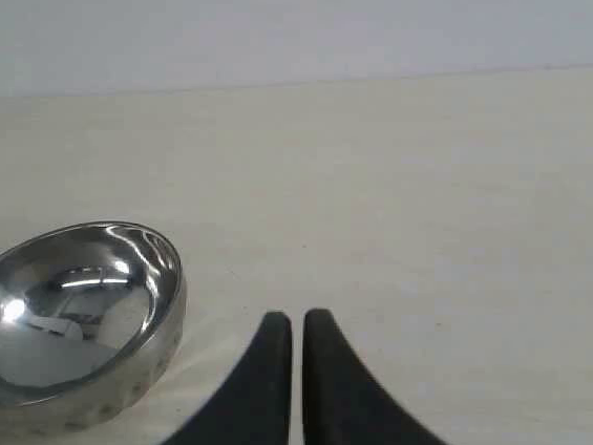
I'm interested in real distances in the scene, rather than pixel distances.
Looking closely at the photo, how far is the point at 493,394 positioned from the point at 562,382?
39 mm

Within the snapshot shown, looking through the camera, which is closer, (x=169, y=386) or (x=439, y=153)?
(x=169, y=386)

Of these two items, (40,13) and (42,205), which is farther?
(40,13)

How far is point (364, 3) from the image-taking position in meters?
0.594

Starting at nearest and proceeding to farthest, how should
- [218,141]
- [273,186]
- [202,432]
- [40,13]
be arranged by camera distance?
[202,432] < [273,186] < [218,141] < [40,13]

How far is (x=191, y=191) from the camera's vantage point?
493 millimetres

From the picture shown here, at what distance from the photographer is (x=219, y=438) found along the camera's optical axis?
69 mm

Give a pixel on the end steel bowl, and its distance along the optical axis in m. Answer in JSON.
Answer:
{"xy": [68, 320], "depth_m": 0.352}

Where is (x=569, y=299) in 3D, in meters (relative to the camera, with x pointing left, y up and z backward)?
(-0.179, -0.051, -0.343)

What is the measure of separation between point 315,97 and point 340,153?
0.146 meters

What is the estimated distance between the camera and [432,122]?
21.83 inches

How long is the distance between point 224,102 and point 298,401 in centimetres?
58.0

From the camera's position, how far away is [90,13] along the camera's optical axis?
63.1 centimetres

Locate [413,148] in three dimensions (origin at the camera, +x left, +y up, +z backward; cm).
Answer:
(-11.6, 7.4, -51.5)

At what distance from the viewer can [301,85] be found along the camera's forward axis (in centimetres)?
66.9

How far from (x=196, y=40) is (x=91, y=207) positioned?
271 mm

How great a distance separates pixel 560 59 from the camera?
0.617 metres

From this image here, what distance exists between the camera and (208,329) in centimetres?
35.5
